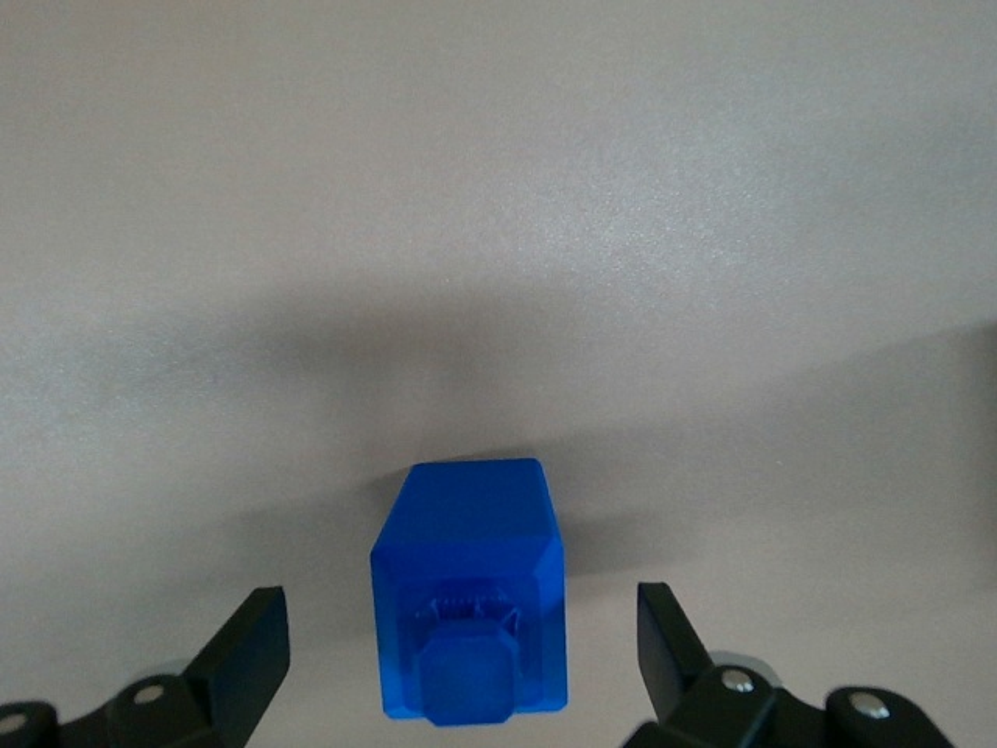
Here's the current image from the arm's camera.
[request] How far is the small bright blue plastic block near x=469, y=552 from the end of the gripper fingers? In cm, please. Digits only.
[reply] 1.4
